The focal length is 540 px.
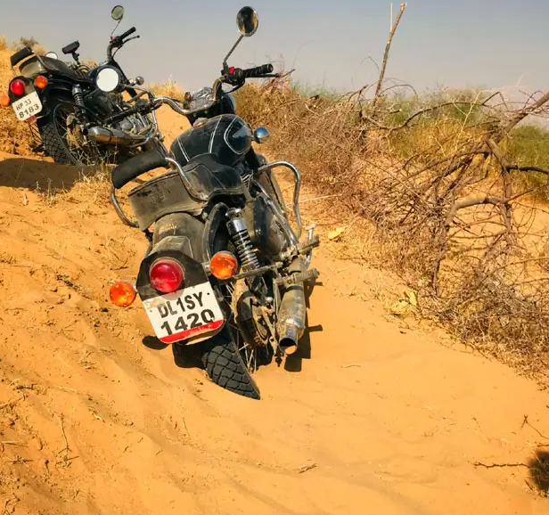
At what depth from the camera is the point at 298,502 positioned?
2.41 metres

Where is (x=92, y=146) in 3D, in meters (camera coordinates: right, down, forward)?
(-2.12, -1.29, 6.27)

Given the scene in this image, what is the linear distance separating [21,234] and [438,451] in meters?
3.19

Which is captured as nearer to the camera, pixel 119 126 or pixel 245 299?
pixel 245 299

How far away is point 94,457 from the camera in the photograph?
2.36 meters

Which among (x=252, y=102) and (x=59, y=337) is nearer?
(x=59, y=337)

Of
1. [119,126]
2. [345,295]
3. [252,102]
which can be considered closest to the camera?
[345,295]

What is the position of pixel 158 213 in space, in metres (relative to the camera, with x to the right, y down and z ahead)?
(-0.66, -0.25, 3.05)

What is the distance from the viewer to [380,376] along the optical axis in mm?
3652

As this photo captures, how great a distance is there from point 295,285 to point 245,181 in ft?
3.16

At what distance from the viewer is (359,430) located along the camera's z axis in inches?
119

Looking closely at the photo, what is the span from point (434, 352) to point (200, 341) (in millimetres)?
1892

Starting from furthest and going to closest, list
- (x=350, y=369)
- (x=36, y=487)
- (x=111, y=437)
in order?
(x=350, y=369), (x=111, y=437), (x=36, y=487)

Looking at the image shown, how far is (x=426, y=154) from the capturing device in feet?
18.7

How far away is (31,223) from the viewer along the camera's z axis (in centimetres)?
425

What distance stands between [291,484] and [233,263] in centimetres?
107

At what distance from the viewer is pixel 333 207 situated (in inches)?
255

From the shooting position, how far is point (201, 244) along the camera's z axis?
2834 millimetres

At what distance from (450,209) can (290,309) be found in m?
2.21

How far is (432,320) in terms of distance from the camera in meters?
4.39

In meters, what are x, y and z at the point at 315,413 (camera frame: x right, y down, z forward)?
(0.24, 0.91, 3.12)

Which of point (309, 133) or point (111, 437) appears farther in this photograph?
point (309, 133)

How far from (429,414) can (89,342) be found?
209 cm
